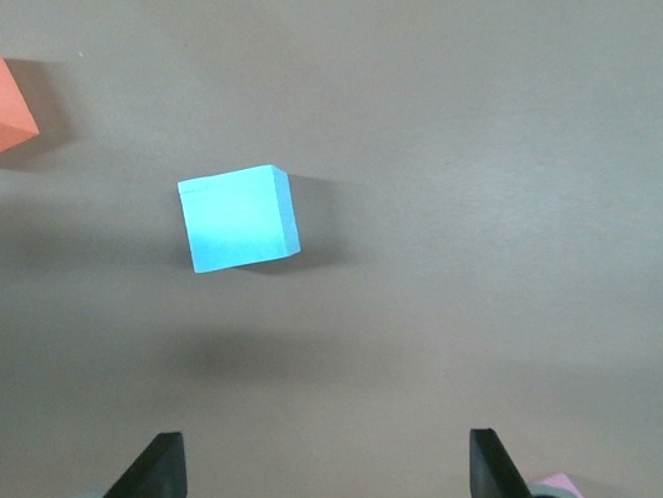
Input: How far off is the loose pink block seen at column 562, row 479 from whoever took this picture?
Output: 34.3 cm
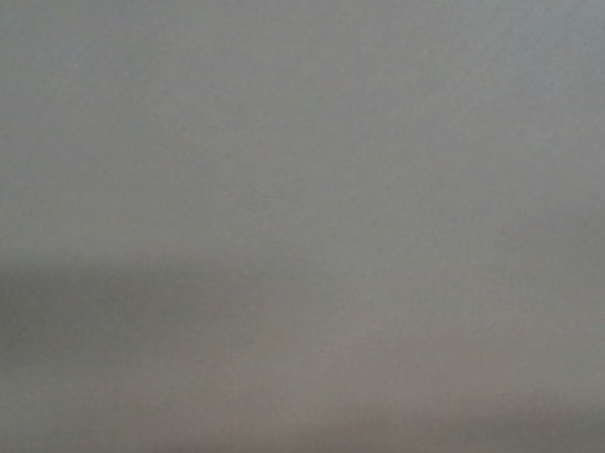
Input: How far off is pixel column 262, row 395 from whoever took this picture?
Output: 25.6 cm
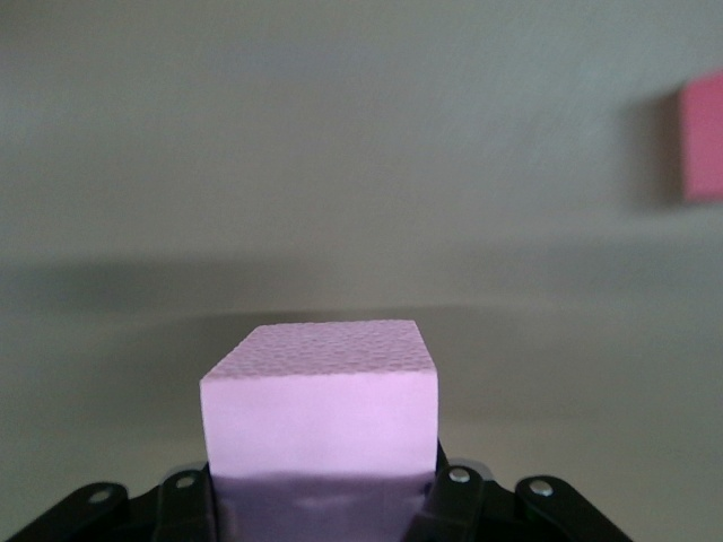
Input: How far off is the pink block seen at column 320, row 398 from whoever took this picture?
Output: 11.2 cm
